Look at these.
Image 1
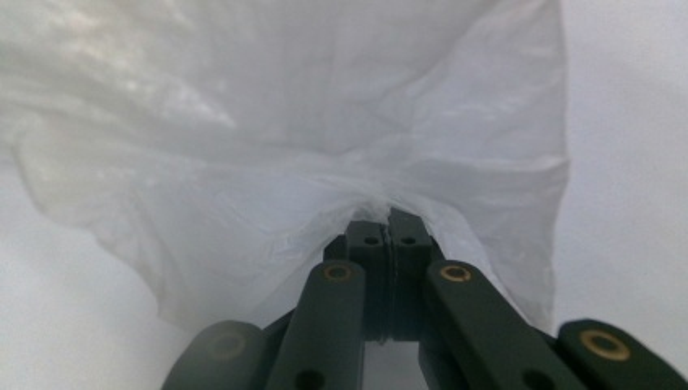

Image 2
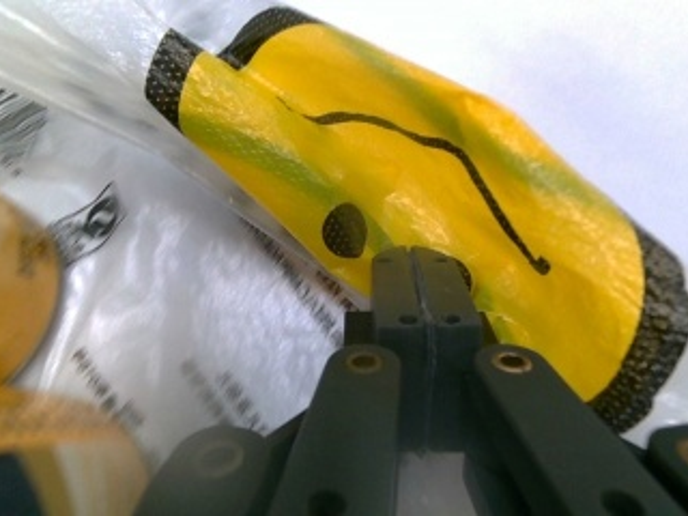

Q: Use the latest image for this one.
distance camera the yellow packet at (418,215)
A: 114 mm
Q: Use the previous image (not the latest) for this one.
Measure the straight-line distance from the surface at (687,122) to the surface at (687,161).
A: 15 mm
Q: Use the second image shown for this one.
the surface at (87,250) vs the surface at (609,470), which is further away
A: the surface at (87,250)
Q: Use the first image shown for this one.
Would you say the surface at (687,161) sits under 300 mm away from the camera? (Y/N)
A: Y
